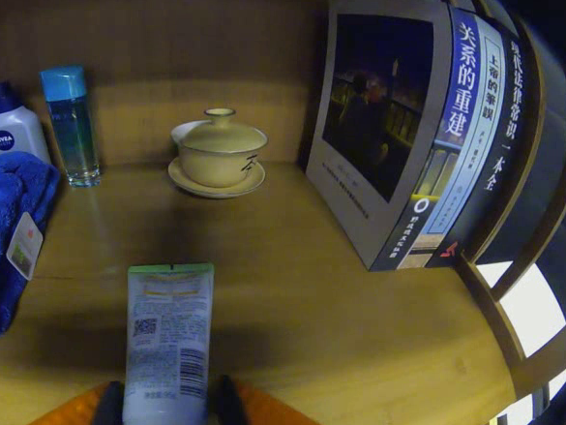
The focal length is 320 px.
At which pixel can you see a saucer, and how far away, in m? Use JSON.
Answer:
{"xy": [218, 192], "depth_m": 0.312}

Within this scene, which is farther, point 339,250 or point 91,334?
point 339,250

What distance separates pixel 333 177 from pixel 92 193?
0.26m

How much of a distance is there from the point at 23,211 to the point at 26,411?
7.23 inches

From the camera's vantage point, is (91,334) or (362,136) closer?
(91,334)

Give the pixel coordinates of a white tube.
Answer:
[168, 366]

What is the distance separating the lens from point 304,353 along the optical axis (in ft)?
0.67

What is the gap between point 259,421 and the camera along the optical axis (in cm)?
9.5

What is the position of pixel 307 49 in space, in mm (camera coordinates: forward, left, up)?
(332, -49, 220)

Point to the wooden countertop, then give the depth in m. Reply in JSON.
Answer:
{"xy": [316, 327], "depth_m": 0.227}

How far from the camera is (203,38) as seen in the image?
0.29 metres

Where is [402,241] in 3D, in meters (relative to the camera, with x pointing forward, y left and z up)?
(0.269, -0.109, -0.024)

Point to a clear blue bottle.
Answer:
(71, 126)

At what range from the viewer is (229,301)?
0.23 m

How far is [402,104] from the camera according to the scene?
0.748 feet

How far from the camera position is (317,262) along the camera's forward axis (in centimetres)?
28.8

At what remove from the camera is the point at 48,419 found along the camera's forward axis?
0.07 meters

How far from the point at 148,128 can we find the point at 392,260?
30.6cm

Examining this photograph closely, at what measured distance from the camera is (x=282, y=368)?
0.19m

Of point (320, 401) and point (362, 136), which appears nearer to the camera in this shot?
point (320, 401)

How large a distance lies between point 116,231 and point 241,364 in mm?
179
